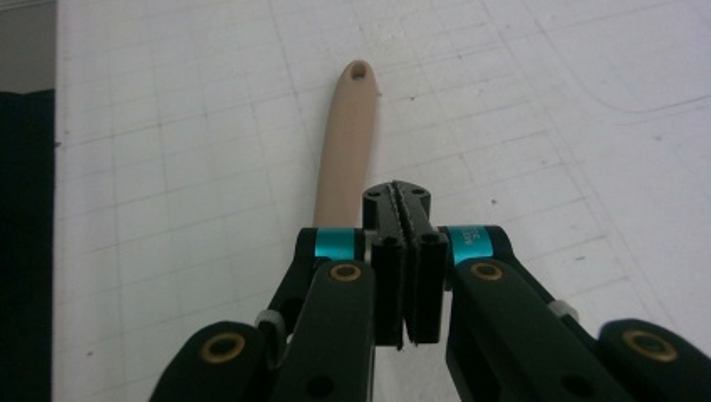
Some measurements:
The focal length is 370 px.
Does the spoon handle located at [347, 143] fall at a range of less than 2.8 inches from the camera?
no
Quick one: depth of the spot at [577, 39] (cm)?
21.2 centimeters
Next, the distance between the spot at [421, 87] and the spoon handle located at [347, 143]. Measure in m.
0.057 meters
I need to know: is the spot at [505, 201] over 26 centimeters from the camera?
no
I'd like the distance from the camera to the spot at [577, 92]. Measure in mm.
197 millimeters
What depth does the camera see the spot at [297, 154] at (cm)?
18.0 centimeters
